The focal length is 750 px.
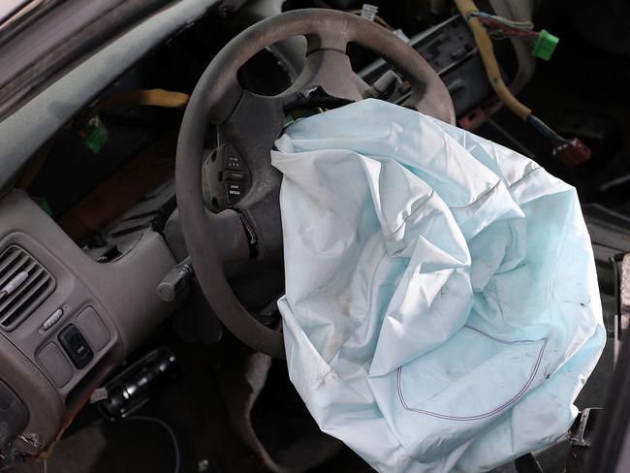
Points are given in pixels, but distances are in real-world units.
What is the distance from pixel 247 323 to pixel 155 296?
314 mm

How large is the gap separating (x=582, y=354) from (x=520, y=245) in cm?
17

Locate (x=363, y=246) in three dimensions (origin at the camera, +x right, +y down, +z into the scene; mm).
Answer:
(69, 14, 1054)

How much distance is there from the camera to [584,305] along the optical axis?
99 centimetres

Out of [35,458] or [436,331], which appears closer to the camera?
[436,331]

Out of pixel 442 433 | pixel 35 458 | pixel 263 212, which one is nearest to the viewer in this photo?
pixel 442 433

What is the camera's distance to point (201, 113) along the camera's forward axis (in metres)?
1.00

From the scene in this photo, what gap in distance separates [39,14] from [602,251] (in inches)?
44.8

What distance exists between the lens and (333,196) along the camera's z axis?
1025 millimetres

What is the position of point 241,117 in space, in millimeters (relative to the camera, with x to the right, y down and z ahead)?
(-107, -173, 1089)

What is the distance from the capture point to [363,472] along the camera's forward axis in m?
1.47

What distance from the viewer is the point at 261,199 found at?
3.57 feet

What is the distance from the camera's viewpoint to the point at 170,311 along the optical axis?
1.36 metres

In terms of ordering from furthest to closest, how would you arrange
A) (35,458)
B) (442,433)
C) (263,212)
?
(35,458) → (263,212) → (442,433)

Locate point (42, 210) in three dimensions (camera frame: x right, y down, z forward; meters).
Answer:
(-0.44, -0.04, 1.19)

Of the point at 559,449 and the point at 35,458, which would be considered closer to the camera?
the point at 559,449

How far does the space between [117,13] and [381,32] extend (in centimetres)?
42

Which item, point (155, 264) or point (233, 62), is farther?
point (155, 264)

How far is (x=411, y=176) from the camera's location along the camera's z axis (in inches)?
39.3

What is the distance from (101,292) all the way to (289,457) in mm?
580

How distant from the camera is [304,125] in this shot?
1125 millimetres

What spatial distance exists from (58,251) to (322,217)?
1.44 ft

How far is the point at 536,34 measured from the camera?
1.60 metres
